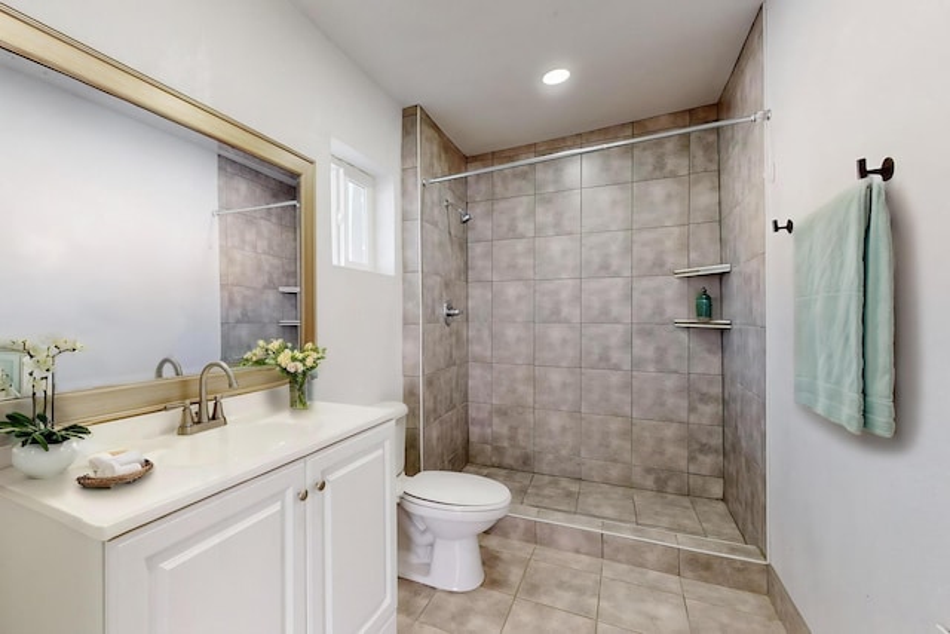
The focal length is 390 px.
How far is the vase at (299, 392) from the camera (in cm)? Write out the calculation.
Edges: (299, 375), (299, 409)
Physical size ≈ 13.0 cm
Apparent size = 409 − 375 = 34 px
Depth = focal length × physical size ÷ apparent size = 390 × 13.0 ÷ 34 = 149.1 cm
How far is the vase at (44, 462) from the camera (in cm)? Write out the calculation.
Edges: (11, 459), (77, 455)
Physical size ≈ 13.6 cm
Apparent size = √((77 − 11)² + (459 − 455)²) = 66 px
Depth = focal length × physical size ÷ apparent size = 390 × 13.6 ÷ 66 = 80.4 cm
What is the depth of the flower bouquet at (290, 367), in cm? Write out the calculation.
Edges: (245, 353), (312, 378)
Physical size ≈ 27.3 cm
Apparent size = √((312 − 245)² + (378 − 353)²) = 72 px
Depth = focal length × physical size ÷ apparent size = 390 × 27.3 ÷ 72 = 147.9 cm
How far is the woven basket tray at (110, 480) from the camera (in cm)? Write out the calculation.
Edges: (77, 484), (154, 465)
Physical size ≈ 15.9 cm
Apparent size = √((154 − 77)² + (484 − 465)²) = 79 px
Depth = focal length × physical size ÷ apparent size = 390 × 15.9 ÷ 79 = 78.5 cm
